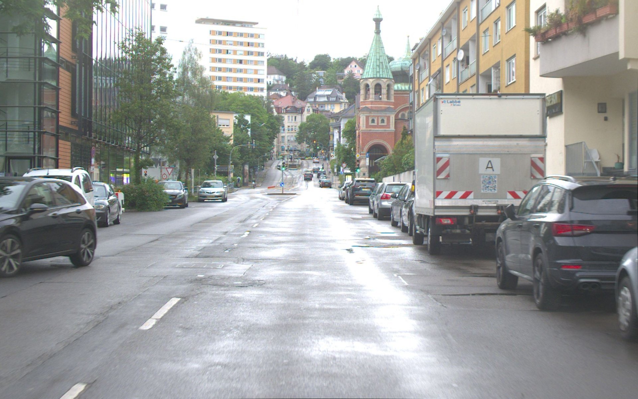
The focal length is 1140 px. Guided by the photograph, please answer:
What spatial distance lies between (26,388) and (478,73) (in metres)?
68.3

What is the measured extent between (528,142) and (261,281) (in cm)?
725

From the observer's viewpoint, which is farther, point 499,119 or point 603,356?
point 499,119

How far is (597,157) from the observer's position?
30853mm

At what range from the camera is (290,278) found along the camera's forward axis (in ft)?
55.7

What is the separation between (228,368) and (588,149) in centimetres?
2587

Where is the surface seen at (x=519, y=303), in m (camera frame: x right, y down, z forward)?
(2.54, 1.34, 14.28)

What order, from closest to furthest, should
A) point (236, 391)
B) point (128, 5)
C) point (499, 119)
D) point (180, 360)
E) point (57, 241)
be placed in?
point (236, 391)
point (180, 360)
point (57, 241)
point (499, 119)
point (128, 5)

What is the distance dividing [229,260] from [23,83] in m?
33.0

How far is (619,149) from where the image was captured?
33087 millimetres

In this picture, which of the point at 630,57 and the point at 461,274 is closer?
the point at 461,274

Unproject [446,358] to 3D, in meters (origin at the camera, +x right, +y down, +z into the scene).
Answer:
(1.12, 1.40, 9.82)

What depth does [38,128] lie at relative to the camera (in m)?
52.0

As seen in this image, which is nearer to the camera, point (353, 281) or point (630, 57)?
point (353, 281)

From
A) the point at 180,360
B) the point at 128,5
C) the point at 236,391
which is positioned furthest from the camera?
the point at 128,5

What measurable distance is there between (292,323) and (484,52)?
65407 millimetres

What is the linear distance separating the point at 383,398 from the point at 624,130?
1048 inches

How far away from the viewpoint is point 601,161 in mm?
33202

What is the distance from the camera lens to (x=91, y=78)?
181 ft

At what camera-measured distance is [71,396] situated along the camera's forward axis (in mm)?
7932

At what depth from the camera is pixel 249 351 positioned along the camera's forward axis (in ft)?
32.9

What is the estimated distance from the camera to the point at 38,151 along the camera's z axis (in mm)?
49147

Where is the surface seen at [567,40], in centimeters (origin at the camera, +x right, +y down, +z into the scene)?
(699, -430, 3180)
